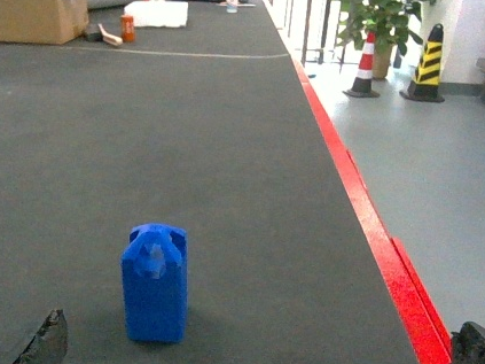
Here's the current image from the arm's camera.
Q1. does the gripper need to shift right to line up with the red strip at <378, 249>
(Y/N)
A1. Y

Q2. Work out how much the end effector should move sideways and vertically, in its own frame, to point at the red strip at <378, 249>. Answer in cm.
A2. The sideways and vertical offset from the gripper's axis to the red strip at <378, 249> is 16.4 cm to the right and 22.5 cm down.

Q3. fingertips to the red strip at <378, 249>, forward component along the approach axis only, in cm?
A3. Projected onto the approach axis, the distance from the fingertips to the red strip at <378, 249> comes to 33.2 cm.

